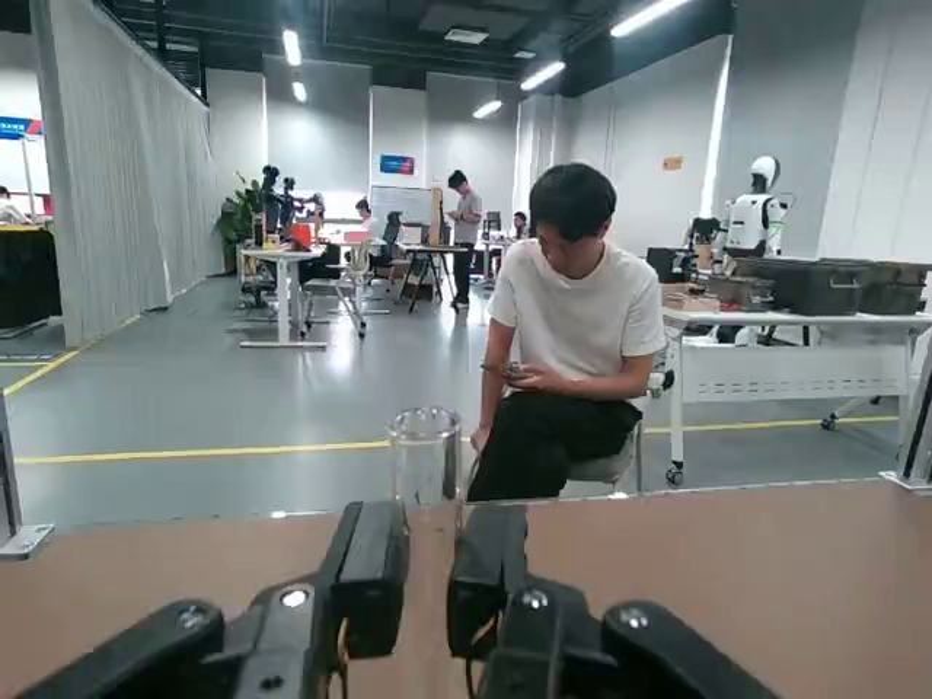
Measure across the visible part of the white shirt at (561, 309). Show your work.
Actual size ~ 45.3 cm
Endpoints: (491, 305), (661, 315)
Size in the image = sqrt((661 - 491)**2 + (315 - 305)**2) = 170 px
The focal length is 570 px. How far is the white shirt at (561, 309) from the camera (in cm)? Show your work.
Distance = focal length * actual size / size in the image = 570 * 45.3 / 170 = 151.9 cm
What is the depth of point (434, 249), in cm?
570.7
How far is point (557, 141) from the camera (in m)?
6.573
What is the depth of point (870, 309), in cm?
255.3
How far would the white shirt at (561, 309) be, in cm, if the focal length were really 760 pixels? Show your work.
Distance = focal length * actual size / size in the image = 760 * 45.3 / 170 = 202.5 cm
